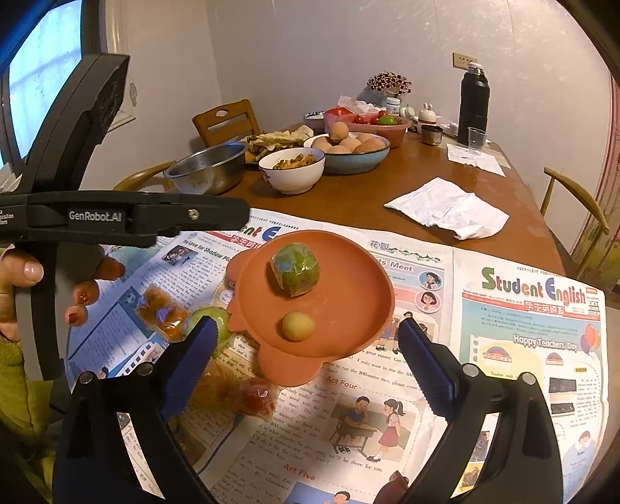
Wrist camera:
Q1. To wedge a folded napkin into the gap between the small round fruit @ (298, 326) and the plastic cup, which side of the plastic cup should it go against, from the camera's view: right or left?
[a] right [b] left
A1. b

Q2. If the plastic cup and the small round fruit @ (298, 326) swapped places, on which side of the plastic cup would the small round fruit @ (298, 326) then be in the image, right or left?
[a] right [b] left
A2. a

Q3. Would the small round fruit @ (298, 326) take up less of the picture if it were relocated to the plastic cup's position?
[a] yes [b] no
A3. a

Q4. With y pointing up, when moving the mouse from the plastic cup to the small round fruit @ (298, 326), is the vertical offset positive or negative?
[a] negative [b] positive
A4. a

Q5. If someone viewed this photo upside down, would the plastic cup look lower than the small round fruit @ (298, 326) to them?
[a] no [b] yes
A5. b

